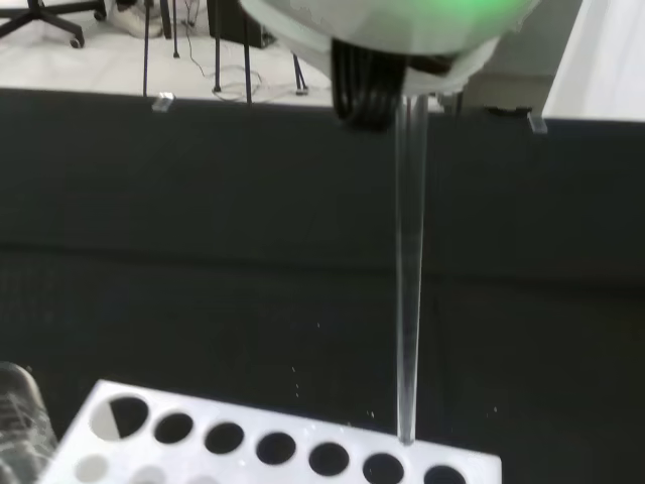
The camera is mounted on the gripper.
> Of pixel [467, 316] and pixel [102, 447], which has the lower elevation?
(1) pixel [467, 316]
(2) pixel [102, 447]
(1)
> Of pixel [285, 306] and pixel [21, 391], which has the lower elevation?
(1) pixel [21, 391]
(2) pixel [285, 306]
(2)
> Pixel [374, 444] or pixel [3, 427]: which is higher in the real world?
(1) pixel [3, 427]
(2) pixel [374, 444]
(2)
